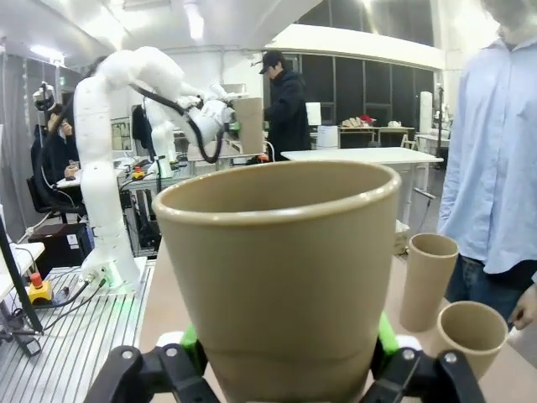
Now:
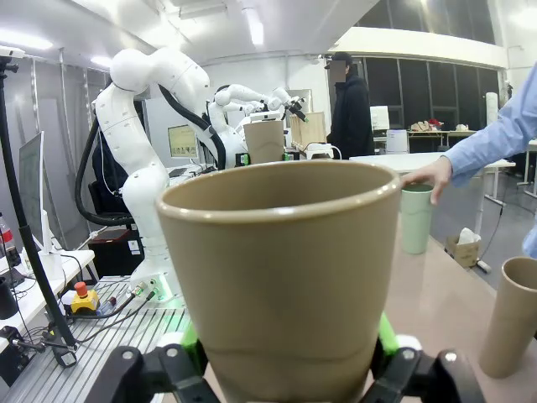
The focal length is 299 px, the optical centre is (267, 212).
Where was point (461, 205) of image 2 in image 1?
hidden
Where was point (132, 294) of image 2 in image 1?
[86, 282]
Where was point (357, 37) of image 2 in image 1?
[295, 34]
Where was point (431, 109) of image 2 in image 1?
[364, 106]
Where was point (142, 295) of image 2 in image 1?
[94, 282]
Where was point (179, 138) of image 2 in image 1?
[115, 131]
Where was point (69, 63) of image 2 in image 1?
[10, 52]
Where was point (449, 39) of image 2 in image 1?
[388, 39]
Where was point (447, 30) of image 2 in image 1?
[387, 31]
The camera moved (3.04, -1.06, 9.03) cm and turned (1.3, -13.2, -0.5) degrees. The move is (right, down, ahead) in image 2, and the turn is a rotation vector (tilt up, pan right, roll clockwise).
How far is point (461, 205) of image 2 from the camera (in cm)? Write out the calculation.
Same point in image 1: hidden, so can't triangulate
Depth ≈ 334.3 cm
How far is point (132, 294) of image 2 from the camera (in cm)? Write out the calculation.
Same point in image 1: (86, 282)
Lens distortion: too large to triangulate
Depth ≈ 78.6 cm
